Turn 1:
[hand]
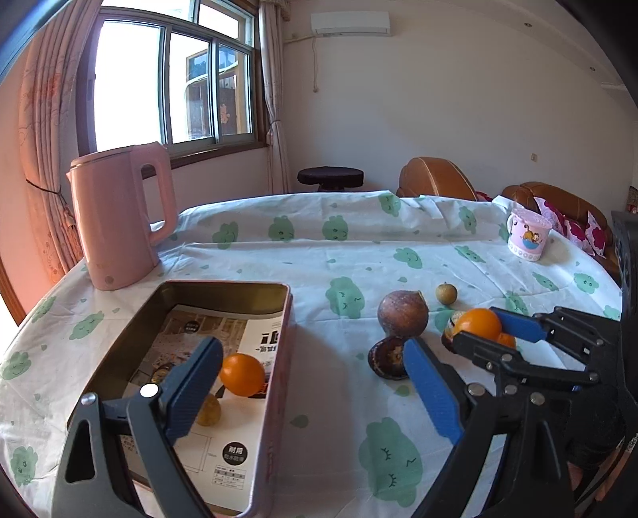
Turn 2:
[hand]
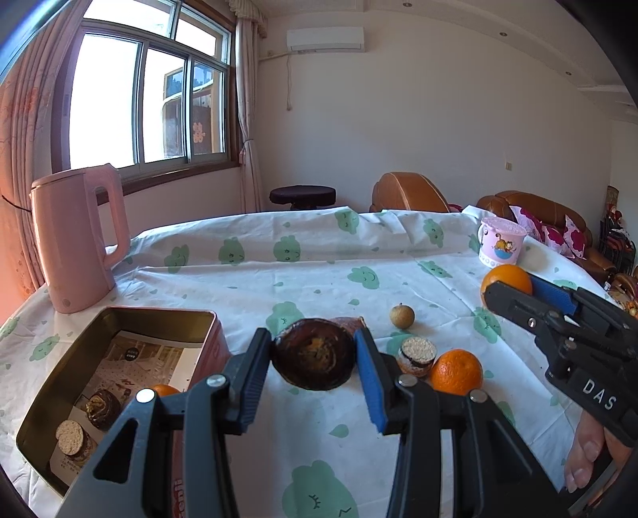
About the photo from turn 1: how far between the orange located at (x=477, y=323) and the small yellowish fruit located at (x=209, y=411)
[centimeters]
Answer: 19.8
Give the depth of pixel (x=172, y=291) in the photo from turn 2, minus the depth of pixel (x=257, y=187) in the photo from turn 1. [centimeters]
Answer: -183.3
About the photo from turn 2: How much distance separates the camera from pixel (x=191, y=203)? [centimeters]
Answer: 155.4
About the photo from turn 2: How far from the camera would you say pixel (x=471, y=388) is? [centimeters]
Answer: 14.1
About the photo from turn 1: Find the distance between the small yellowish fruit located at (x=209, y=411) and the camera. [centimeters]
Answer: 14.1
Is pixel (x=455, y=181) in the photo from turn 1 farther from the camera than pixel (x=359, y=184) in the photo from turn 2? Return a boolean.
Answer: False
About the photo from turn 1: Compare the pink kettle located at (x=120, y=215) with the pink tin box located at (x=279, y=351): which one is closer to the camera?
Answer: pink tin box
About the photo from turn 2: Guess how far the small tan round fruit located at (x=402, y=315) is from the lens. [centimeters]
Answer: 24.0
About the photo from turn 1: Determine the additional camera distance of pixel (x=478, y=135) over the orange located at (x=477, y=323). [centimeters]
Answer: 164.2
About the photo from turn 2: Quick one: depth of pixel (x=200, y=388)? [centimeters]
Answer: 7.1
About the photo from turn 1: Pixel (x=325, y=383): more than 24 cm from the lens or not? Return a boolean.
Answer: False
